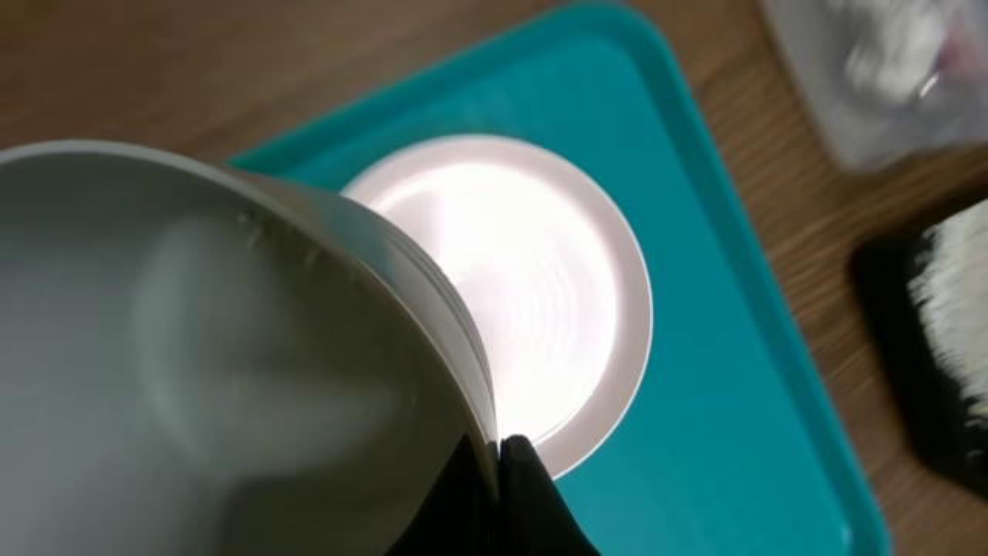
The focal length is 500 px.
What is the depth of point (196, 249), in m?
0.126
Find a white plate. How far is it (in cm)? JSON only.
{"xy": [516, 223], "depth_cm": 27.7}
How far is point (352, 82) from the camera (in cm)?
26.8
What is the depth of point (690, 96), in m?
0.285
